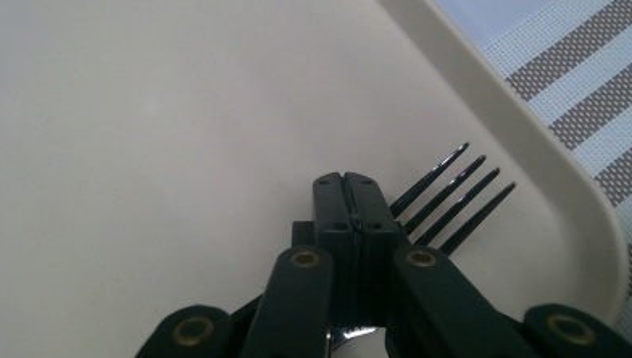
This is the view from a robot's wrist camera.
Prompt: Estimate how far from the lens the fork seen at (437, 203) is. Measure in m. A rough figure will do. Answer in JSON.
Response: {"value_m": 0.12}

Prompt: Quick one: depth of the point at (619, 95) in m? A rough figure will do. Answer in JSON.
Response: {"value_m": 0.13}

Prompt: What's the camera's distance to the point at (465, 157) in m? A rough figure will do. Answer in JSON.
Response: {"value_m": 0.12}

Prompt: Checking: how far is the point at (29, 76) from my camera right now in m? A rough figure will do. Answer in JSON.
Response: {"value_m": 0.13}

Prompt: What distance is the point at (568, 216) from the camera at in m? A rough figure will do. Answer in JSON.
Response: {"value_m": 0.11}

Prompt: Guess how far the point at (62, 207) is from the lens. Measure in m. A rough figure will do. Answer in JSON.
Response: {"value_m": 0.12}

